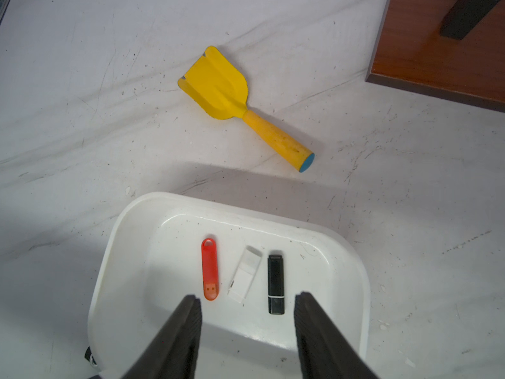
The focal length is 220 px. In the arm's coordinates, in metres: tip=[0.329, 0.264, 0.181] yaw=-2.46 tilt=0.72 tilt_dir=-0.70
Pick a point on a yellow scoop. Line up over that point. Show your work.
Yellow scoop: at (214, 82)
Going straight down, the gripper lands at: (268, 266)
Error right in the picture ≈ -0.069 m
Error up in the picture ≈ 0.222 m
Picture right, in the arm's axes = (cos(yaw), sin(yaw)) = (cos(-2.46), sin(-2.46)) = (-0.777, -0.630)
Picture up, in the arm's axes = (-sin(yaw), cos(yaw)) = (0.630, -0.777)
Move = error right * picture right + error up * picture up = -0.069 * (-0.777, -0.630) + 0.222 * (0.630, -0.777) = (0.193, -0.129) m
Goal = tip + move = (0.329, 0.264) + (0.193, -0.129) = (0.522, 0.135) m
Length of the move = sqrt(0.193^2 + (-0.129)^2) = 0.232 m
Lined up already (within 0.02 m)? 0.232 >= 0.02, so no
